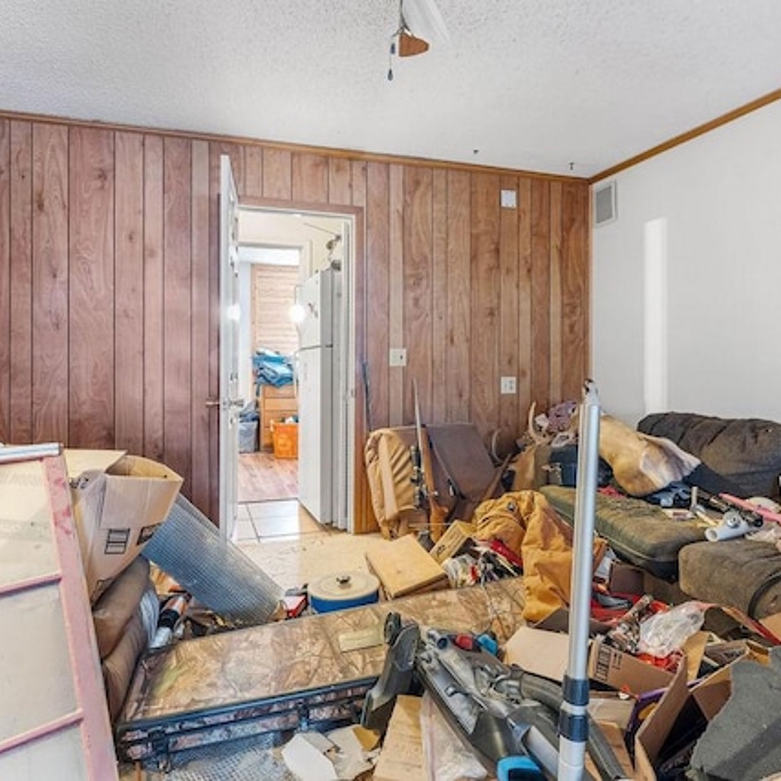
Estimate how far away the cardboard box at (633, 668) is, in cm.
144.3
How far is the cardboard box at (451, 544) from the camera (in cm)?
265.1
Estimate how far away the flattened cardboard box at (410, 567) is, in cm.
231.5
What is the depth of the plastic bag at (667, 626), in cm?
167.5
